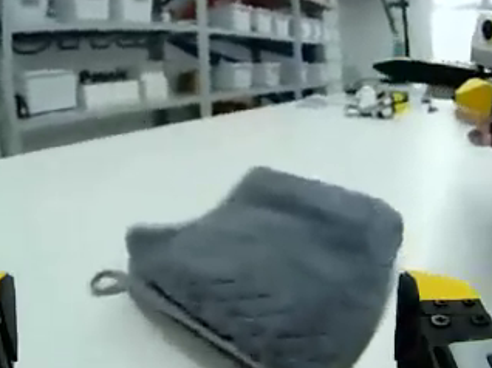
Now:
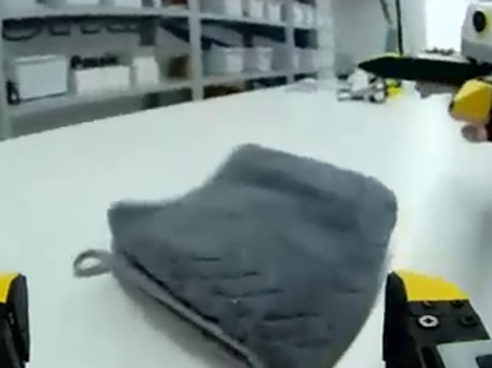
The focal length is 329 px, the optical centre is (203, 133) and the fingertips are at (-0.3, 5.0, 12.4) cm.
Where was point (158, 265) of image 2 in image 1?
[175, 286]
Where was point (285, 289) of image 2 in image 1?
[297, 309]
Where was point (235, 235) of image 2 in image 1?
[249, 258]
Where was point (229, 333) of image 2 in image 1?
[243, 350]
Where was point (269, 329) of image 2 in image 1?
[282, 346]
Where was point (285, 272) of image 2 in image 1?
[297, 293]
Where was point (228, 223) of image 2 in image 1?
[242, 246]
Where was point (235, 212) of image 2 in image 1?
[249, 235]
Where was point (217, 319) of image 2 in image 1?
[232, 337]
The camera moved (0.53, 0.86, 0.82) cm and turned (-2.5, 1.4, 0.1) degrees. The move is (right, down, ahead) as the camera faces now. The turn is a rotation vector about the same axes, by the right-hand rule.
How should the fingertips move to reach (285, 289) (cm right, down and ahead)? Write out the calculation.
Match in image 1: (297, 309)
Lens distortion: too large to triangulate
Depth ≈ 15.5 cm
Right of the camera ≈ 4.3 cm
Down from the camera ≈ 8.2 cm
From the fingertips = (right, down, depth) - fingertips = (4.3, 8.2, 15.5) - (-0.3, 5.0, 12.4) = (4.6, 3.2, 3.1) cm
Would the fingertips close on that exact spot? no
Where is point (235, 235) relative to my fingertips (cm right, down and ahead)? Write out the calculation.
Match in image 1: (249, 258)
Lens distortion: small
Corrected for the turn = (249, 258) rotated by (2.5, -1.4, -0.1) degrees = (240, 241)
Parallax in y = 241 - 235 = 6 px, too small to triangulate
Depth ≈ 20.2 cm
Right of the camera ≈ 2.1 cm
Down from the camera ≈ 6.5 cm
From the fingertips = (right, down, depth) - fingertips = (2.1, 6.5, 20.2) - (-0.3, 5.0, 12.4) = (2.4, 1.5, 7.8) cm
Would the fingertips close on that exact spot? no
